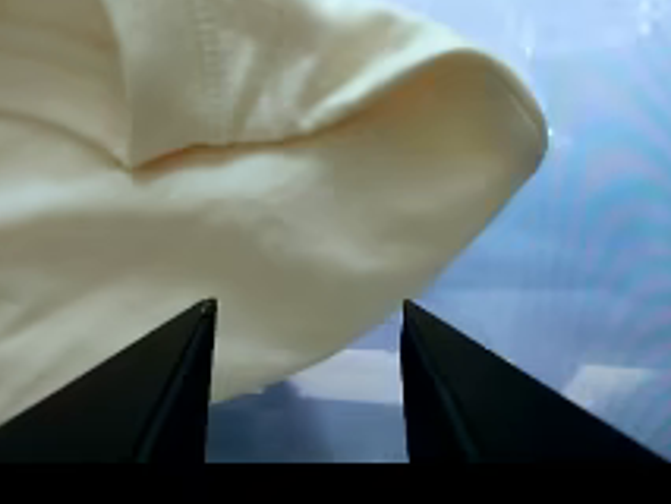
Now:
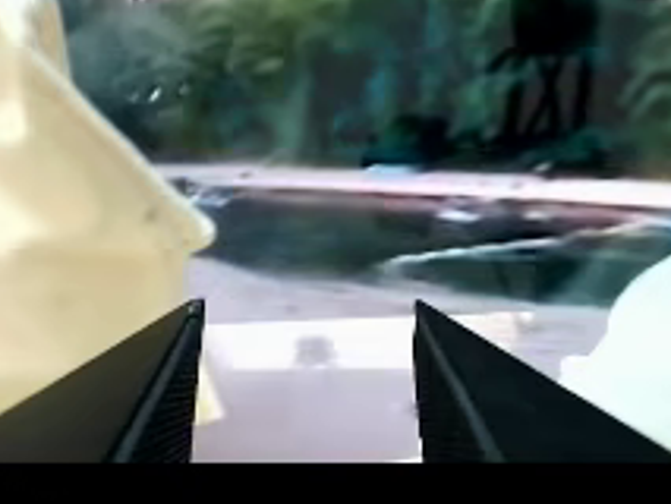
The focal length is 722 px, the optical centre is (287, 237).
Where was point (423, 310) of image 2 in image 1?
on the gripper
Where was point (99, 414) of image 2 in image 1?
on the gripper
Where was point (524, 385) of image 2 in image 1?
on the gripper
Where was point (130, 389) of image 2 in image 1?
on the gripper
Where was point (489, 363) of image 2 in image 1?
on the gripper
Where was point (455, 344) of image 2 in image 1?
on the gripper
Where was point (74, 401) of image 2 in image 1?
on the gripper
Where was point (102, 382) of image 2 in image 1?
on the gripper
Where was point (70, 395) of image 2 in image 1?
on the gripper
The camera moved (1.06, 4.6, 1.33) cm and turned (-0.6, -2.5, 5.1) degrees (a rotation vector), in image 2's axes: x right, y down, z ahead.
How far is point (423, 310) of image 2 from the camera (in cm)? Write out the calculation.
Match in image 1: it moves with the camera, so can't triangulate
Depth by eye: about 16.0 cm
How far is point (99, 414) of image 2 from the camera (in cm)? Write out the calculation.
Match in image 1: it moves with the camera, so can't triangulate
Depth by eye: about 11.0 cm
